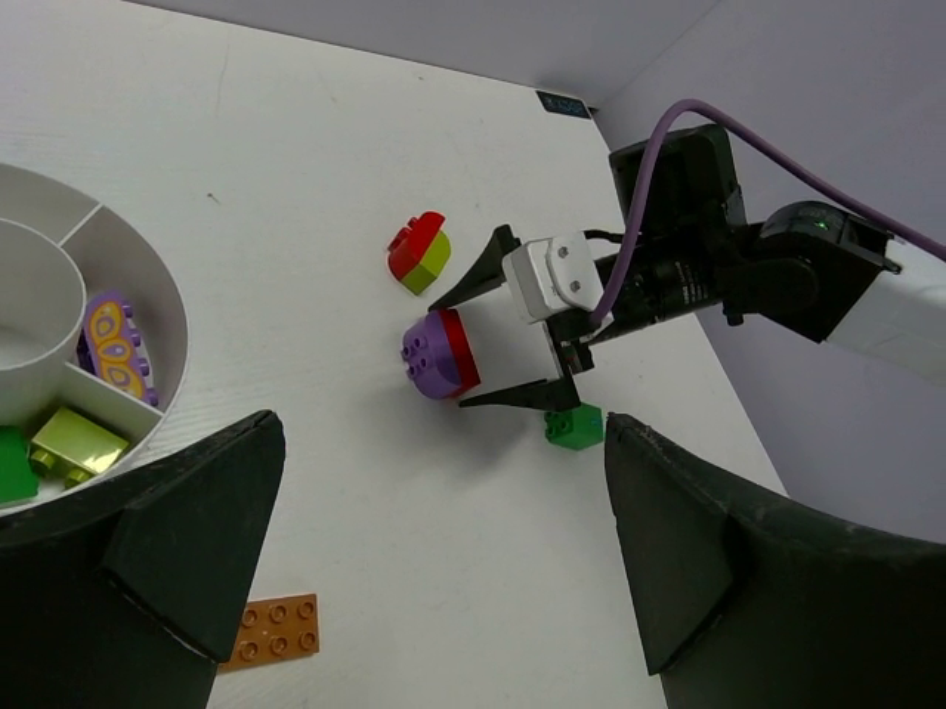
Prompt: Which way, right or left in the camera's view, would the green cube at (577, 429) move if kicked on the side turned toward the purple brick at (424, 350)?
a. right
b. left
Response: a. right

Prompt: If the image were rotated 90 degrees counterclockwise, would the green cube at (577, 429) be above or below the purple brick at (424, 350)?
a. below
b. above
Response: b. above

